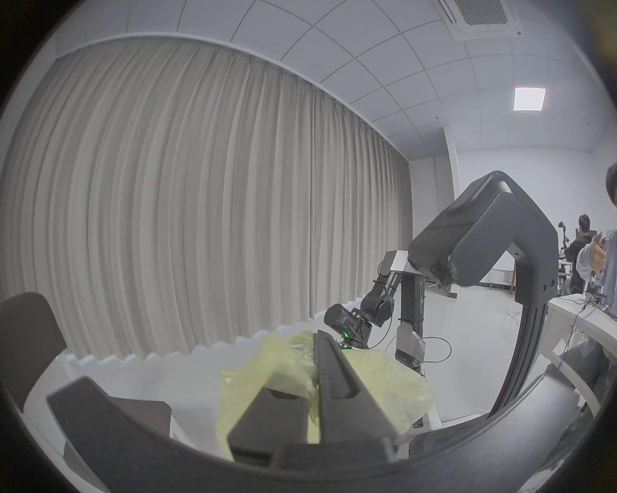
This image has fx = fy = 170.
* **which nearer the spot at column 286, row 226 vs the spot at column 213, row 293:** the spot at column 213, row 293
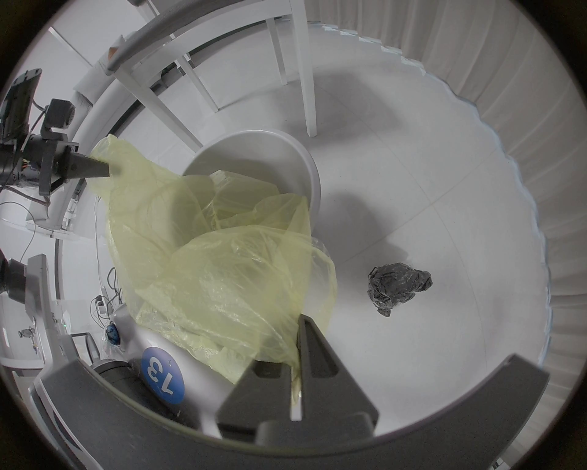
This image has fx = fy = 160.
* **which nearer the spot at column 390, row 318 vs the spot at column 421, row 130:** the spot at column 390, row 318
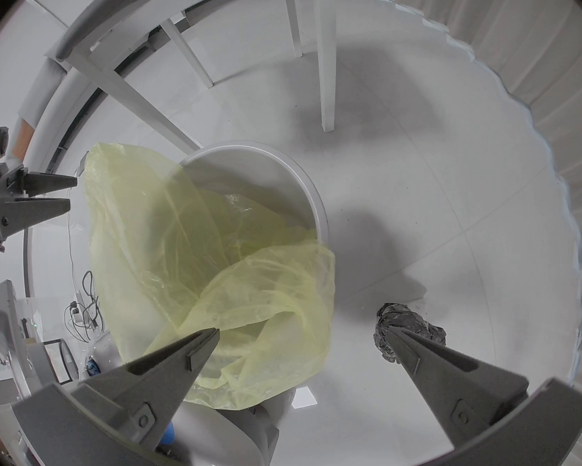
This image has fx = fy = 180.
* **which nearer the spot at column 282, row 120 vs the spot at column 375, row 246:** the spot at column 375, row 246
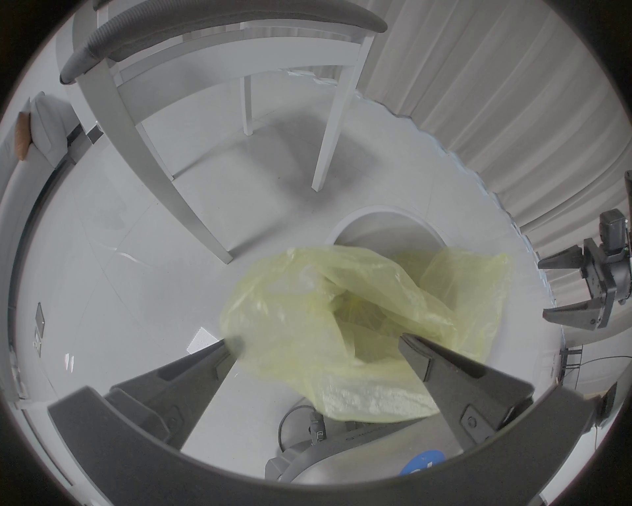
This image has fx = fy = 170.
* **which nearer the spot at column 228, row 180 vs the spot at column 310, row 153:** the spot at column 228, row 180
